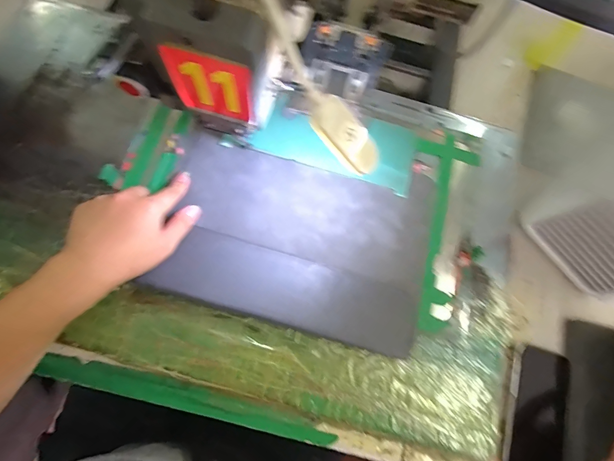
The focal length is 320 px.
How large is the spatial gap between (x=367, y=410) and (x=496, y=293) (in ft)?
0.746

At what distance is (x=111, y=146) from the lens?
45.0 cm

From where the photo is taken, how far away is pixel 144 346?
37.5 cm

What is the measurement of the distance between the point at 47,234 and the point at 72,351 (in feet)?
0.504

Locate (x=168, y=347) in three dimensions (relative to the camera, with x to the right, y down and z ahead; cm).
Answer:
(-15.9, 13.6, 37.7)

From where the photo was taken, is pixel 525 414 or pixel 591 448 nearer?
pixel 591 448

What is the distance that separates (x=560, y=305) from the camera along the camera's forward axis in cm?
44.3

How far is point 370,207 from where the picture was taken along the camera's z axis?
17.47 inches

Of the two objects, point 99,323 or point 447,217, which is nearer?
point 99,323

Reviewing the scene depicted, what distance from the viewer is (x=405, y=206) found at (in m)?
0.444

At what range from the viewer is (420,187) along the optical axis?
45.2 centimetres

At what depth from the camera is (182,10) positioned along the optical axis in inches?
8.54

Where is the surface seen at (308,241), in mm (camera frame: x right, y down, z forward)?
(2, 15, 422)

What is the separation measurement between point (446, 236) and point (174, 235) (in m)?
0.350

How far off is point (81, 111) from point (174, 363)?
37.2 cm

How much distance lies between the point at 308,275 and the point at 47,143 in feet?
1.289

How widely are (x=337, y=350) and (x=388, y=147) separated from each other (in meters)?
0.284

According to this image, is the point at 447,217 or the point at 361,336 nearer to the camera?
the point at 361,336

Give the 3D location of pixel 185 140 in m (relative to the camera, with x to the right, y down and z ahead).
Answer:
(-0.168, -0.124, 0.449)

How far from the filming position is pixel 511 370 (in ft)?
1.330

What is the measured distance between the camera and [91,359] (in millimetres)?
379
